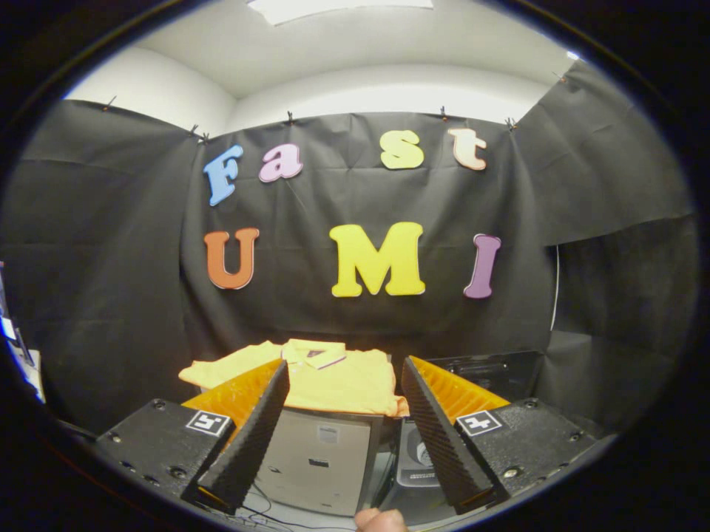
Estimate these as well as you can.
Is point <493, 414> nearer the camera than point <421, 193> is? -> yes
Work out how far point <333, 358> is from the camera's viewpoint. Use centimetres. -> 52 cm
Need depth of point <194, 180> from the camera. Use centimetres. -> 103 cm
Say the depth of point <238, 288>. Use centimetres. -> 100 cm
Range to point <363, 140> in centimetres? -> 93 cm
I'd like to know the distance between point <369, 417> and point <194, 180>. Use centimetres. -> 145 cm
